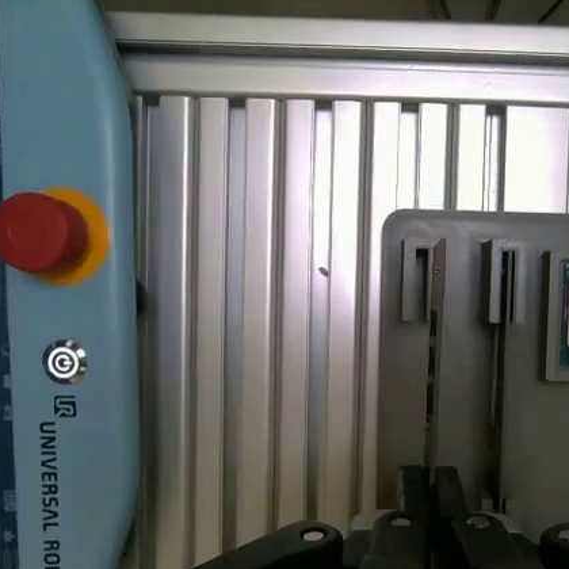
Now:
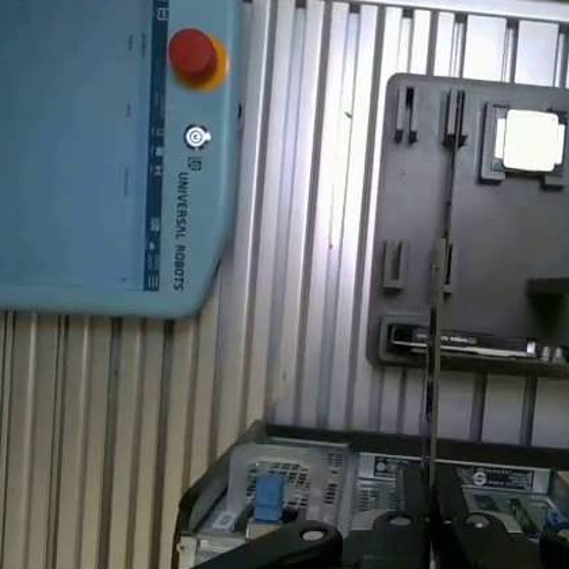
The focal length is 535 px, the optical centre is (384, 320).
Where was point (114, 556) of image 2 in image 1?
out of view
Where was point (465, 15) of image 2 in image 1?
[502, 106]
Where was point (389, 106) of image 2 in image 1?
[388, 264]
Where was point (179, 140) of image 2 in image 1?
[36, 369]
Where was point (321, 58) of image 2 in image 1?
[276, 189]
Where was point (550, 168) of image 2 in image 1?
out of view
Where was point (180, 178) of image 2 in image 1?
[43, 431]
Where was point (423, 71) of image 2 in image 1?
[440, 195]
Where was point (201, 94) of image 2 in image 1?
[67, 289]
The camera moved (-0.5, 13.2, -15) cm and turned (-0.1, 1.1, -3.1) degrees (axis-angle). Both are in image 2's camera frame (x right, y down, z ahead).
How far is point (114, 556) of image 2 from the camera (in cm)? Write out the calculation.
Same point in image 1: out of view, so can't triangulate
Depth ≈ 40.7 cm
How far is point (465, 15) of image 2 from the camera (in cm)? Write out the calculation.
Same point in image 1: (502, 106)
Lens distortion: small
Without the rotation = (502, 106) rotated by (0.1, -1.1, 3.1) degrees = (503, 112)
Shift in y = 112 − 15 = 97 px
Pixels from centre = 112 − 320 = -208 px
Depth = (focal length × move down − pixels from centre × move ahead) / shift = (535 × 13.2 − (-208) × (-15)) / 97 = (7062 − 3120) / 97 = 3942 / 97 = 40.6 cm
